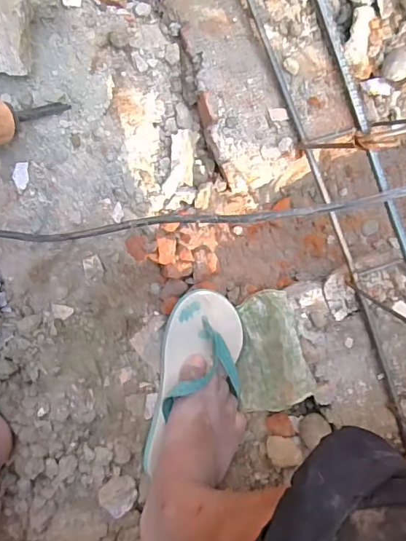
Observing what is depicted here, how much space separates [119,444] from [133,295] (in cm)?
19.8

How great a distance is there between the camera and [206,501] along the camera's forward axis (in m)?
0.510

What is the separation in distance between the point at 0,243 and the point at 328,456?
414 mm

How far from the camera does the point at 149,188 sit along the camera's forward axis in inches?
24.06

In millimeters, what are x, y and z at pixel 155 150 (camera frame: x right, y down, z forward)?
(-66, -165, 626)

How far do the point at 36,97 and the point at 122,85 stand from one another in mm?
112

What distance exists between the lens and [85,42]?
56.7cm

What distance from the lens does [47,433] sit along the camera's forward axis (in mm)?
577

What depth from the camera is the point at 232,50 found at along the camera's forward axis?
0.561 metres

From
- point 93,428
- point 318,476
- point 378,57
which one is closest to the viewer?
point 318,476

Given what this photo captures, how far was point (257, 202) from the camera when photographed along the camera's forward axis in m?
0.657

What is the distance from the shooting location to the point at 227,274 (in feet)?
2.194

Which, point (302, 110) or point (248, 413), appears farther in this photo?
point (248, 413)

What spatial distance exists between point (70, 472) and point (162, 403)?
0.147 m

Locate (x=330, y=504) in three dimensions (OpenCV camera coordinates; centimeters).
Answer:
(9.2, 17.1, 35.1)

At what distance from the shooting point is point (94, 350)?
60.0cm

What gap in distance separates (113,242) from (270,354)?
0.850ft

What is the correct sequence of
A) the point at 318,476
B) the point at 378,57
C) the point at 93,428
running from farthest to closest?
the point at 93,428 > the point at 378,57 > the point at 318,476

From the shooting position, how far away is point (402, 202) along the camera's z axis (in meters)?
0.692

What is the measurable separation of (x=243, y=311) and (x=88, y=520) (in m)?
0.350

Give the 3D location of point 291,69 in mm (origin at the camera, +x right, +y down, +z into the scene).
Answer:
(105, -242, 561)

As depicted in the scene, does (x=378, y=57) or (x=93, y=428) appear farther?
(x=93, y=428)

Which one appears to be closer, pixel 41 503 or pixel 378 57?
pixel 378 57
